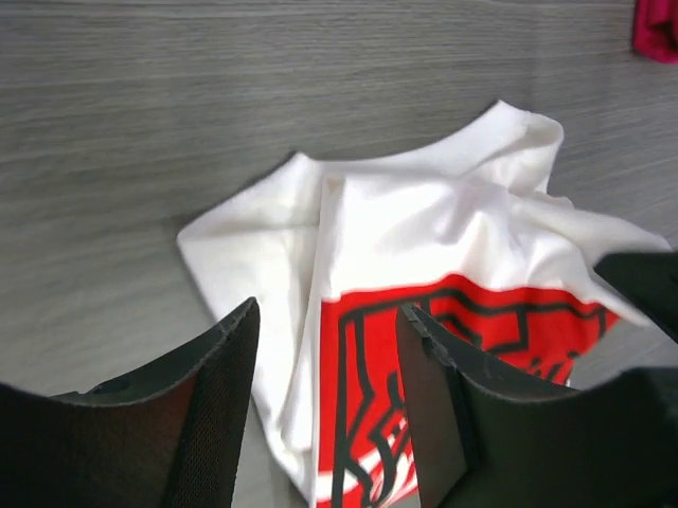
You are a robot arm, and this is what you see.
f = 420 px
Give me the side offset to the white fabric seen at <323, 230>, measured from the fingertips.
0.4 cm left.
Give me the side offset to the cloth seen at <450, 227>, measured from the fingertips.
6.4 cm right.
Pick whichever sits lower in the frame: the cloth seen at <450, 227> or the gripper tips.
The gripper tips.
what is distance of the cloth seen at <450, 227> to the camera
About 22.5 cm.
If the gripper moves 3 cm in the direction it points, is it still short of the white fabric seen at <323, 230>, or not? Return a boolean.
True
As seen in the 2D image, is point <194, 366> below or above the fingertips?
Below.
